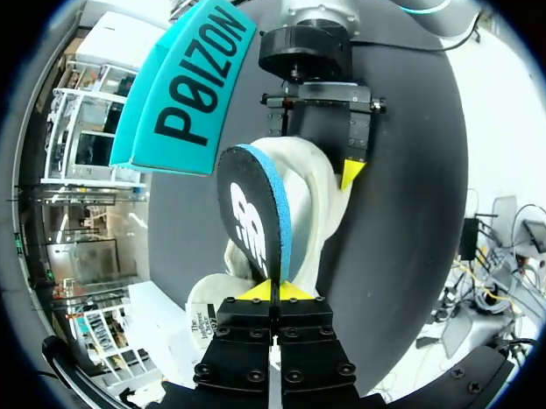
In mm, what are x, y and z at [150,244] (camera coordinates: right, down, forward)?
(-398, 127, 493)

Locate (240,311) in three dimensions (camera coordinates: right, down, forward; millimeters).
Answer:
(-15, 50, 76)

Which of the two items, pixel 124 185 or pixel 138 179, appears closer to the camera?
pixel 124 185

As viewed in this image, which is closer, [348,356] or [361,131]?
[361,131]

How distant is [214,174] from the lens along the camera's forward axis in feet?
1.070

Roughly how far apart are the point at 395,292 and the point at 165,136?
381 mm

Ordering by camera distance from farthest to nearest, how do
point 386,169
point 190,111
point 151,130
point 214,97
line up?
point 214,97 → point 190,111 → point 151,130 → point 386,169

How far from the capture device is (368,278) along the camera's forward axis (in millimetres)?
189

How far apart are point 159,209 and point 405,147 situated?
0.552m

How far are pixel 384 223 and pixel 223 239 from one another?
252mm

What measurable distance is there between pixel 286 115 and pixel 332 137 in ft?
0.213

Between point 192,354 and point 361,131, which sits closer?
point 361,131

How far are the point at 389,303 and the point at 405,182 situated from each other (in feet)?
0.486

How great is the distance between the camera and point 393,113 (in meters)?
0.175

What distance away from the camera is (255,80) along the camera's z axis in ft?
0.936

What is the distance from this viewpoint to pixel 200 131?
283 mm

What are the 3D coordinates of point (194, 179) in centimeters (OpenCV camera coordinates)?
(-16.4, -5.4, 35.9)

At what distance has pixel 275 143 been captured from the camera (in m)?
0.145

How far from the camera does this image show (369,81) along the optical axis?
0.187 metres

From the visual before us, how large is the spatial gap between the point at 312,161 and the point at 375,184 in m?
0.097

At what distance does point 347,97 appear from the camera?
5.67 inches

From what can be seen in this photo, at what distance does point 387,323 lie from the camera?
0.551 feet

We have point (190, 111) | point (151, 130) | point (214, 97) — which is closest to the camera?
point (151, 130)
